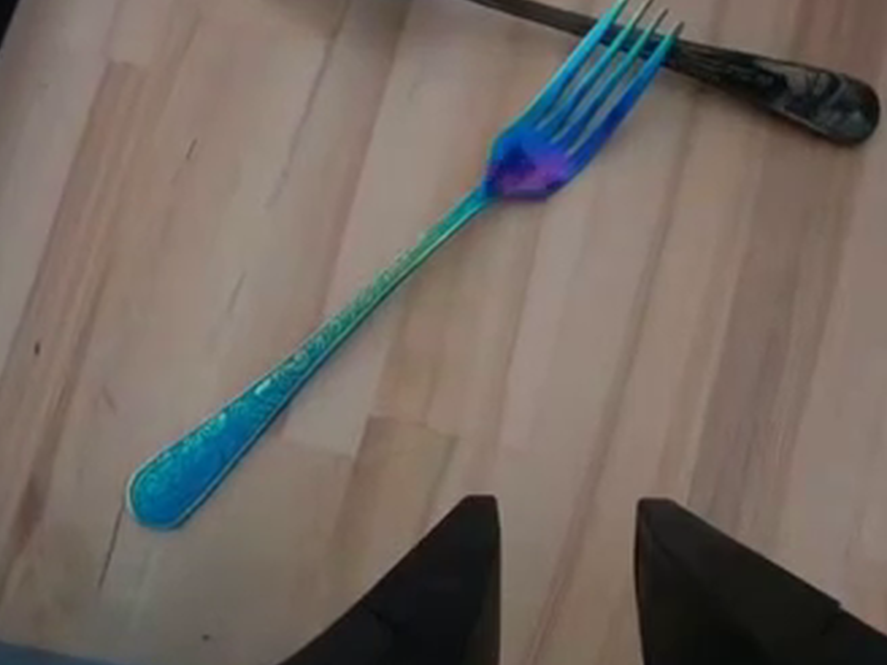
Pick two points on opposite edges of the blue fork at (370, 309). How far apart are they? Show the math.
Real size ≈ 21.3 cm
Edges: (152, 526), (664, 20)
Size in pixels = √((664 − 152)² + (526 − 20)²) = 720 px
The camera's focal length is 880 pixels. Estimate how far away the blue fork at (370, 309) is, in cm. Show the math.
Distance from the camera = focal length × real size / size in pixels = 880 × 21.3 / 720 = 26.0 cm
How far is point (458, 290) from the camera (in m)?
0.26
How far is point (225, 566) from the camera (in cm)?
24.6
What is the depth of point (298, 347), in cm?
25.6
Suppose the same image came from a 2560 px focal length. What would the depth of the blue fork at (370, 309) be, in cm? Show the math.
Distance from the camera = focal length × real size / size in pixels = 2560 × 21.3 / 720 = 75.7 cm
